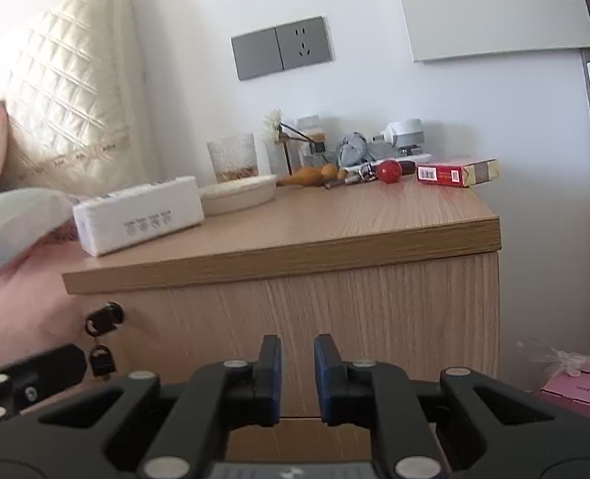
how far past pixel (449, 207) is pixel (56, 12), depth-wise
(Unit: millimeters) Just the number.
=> 331
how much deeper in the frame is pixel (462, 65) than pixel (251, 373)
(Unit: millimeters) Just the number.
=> 562
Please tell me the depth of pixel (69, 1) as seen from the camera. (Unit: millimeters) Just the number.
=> 662
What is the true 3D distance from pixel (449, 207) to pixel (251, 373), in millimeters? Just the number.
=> 278
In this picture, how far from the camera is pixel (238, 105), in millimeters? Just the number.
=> 763
